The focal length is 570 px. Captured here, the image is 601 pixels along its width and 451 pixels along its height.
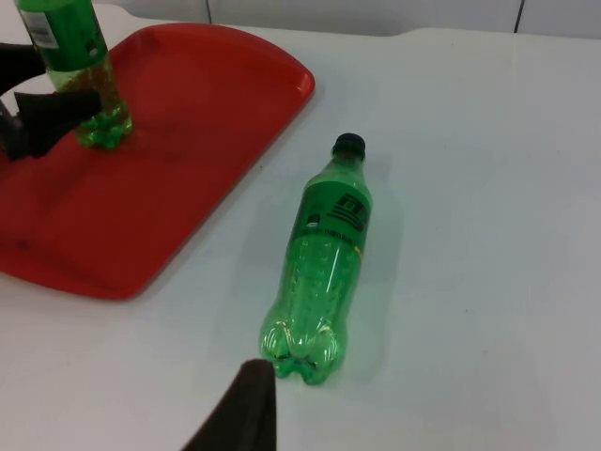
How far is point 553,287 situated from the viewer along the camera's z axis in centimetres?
46.7

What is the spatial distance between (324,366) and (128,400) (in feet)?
0.48

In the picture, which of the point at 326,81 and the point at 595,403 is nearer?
the point at 595,403

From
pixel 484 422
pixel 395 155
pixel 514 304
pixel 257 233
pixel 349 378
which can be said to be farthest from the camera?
pixel 395 155

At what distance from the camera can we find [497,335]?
44.1 centimetres

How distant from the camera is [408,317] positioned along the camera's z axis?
0.46m

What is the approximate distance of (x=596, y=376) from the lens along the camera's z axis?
41.6cm

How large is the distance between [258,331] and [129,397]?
0.11m

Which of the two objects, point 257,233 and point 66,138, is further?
point 66,138

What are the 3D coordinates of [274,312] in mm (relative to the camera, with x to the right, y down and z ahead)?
(-18, 52, 423)

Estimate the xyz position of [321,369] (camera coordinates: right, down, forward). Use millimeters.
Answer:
(16, 90, 401)

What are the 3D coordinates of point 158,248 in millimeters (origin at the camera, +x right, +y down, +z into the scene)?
(-125, 6, 508)

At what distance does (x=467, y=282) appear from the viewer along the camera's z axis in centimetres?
47.4

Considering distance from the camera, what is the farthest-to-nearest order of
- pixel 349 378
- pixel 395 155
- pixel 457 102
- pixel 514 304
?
pixel 457 102
pixel 395 155
pixel 514 304
pixel 349 378

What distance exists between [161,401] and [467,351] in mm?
229

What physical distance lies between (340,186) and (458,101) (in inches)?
9.43

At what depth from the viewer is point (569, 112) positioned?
1.993 feet

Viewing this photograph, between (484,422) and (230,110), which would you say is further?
(230,110)

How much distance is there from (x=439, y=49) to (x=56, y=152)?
45.2cm

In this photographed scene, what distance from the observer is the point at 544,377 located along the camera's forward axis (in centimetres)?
41.8

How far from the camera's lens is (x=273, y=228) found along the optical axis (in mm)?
523

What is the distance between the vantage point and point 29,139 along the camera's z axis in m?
0.47

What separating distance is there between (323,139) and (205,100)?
0.15 metres
